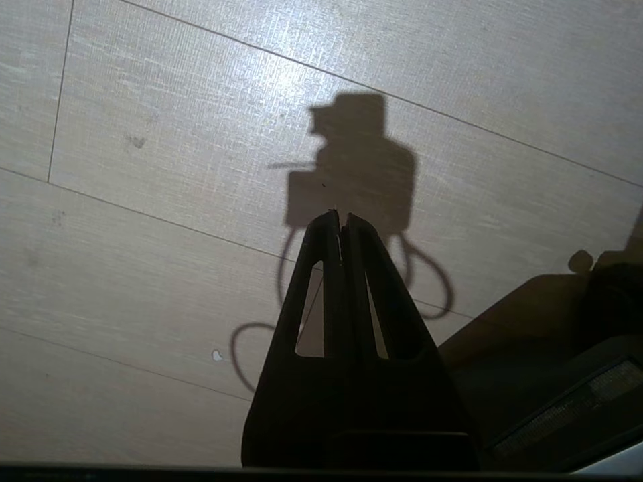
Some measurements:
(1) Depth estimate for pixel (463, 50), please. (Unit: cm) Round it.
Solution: approximately 42 cm
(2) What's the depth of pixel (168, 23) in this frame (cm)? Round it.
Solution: approximately 41 cm
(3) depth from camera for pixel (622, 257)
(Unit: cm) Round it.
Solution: approximately 49 cm
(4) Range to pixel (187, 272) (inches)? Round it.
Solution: approximately 19 in
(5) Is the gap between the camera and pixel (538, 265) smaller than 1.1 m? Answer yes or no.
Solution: yes
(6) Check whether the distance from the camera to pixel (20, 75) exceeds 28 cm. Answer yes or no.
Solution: yes
